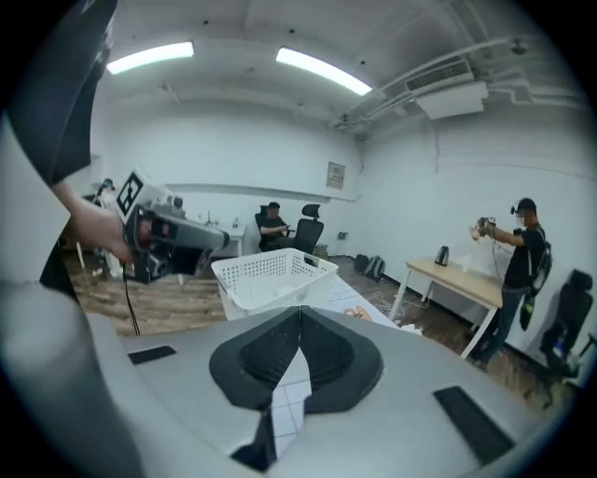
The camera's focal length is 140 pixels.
The surface at <315, 301> sits 17 inches from the camera.
In camera coordinates, the surface at <252, 213> has a depth of 105 inches.
The camera sees the surface at <354, 219> at a depth of 133 inches.
The straight-line distance between the surface at <179, 223> and the surface at <252, 213> is 106 inches.
Seen from the camera, the surface at <420, 266> lies further off than the surface at <179, 223> by about 41 inches.
Looking through the camera, the surface at <346, 306> is about 23 inches away.
The picture puts the surface at <318, 274> at a depth of 21 inches.
distance from the surface at <420, 266> to the surface at <318, 274> is roughly 53 inches
